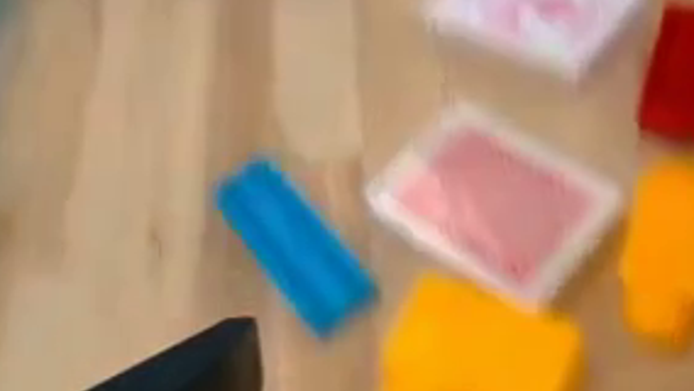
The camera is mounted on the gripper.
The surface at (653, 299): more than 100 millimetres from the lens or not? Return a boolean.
True
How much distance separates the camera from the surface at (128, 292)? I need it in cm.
37.5 centimetres.
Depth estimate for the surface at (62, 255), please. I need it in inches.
15.7 inches.
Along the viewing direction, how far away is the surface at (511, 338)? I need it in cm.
27.0 centimetres.
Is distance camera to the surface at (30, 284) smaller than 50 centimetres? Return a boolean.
True
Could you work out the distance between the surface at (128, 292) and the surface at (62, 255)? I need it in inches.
1.8 inches.
